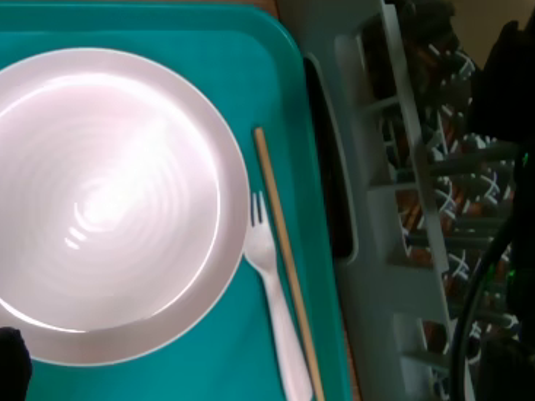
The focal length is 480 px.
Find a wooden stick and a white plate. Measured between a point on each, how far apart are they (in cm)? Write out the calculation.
Wooden stick: at (258, 131), depth ≈ 33.8 cm
White plate: at (86, 191), depth ≈ 29.0 cm
Offset across the image ≈ 11.4 cm
Depth offset = 33.8 − 29.0 = 4.8 cm
Total distance = √(offset across the image² + depth offset²) = √(11.4² + 4.8²) = 12.4 cm
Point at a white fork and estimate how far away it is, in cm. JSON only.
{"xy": [258, 242], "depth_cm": 33.0}
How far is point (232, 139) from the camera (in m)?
0.312
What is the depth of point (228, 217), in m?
0.318
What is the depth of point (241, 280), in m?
0.331
